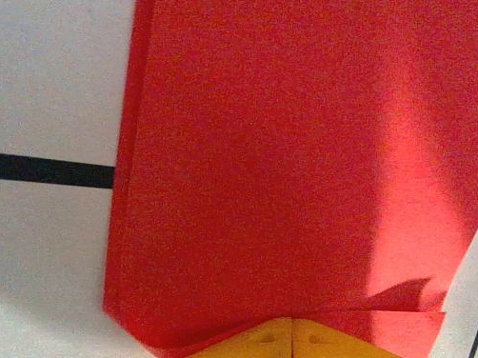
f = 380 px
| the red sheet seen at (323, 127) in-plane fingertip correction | 7 millimetres to the right; 50 millimetres up. |
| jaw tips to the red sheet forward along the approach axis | 10 millimetres. |
